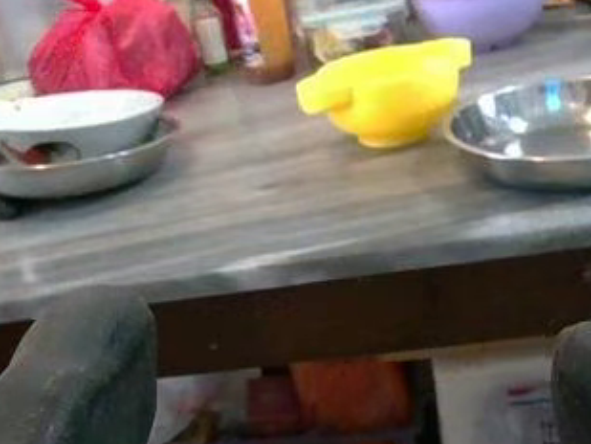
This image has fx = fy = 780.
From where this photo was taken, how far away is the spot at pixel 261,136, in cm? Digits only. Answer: 68.7
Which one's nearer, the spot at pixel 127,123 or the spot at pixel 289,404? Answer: spot at pixel 127,123
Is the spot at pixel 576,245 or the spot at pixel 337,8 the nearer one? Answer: spot at pixel 576,245
